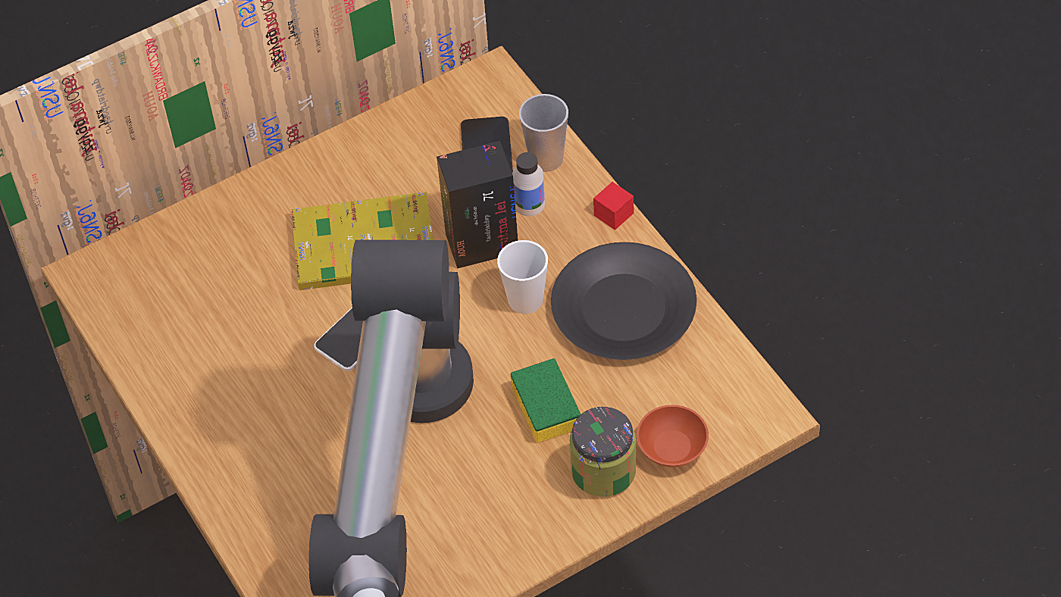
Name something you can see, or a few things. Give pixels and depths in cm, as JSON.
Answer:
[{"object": "sponge", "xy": [545, 399], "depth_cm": 306.0}, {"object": "box", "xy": [477, 203], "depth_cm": 313.5}]

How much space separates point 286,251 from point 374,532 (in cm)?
58.4

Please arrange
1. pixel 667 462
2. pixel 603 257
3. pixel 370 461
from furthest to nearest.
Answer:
pixel 603 257
pixel 667 462
pixel 370 461

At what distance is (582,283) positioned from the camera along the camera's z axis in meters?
3.20

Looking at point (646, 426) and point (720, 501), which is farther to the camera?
point (720, 501)

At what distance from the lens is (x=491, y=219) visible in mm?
3171

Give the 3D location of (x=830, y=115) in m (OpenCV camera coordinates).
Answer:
(0.576, -0.352, 4.415)

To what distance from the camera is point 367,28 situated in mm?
3394

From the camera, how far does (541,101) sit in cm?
329.4

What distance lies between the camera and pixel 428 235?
3253 millimetres

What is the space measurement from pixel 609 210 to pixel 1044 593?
1.10 metres

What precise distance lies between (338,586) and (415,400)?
34.3cm

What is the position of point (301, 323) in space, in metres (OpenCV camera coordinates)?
(-0.319, 0.035, 3.193)

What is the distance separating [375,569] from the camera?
2810 mm

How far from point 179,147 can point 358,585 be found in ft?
2.78

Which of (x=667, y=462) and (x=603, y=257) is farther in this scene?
(x=603, y=257)

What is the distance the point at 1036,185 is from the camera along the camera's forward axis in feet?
14.08

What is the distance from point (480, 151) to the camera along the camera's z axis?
3.14 meters
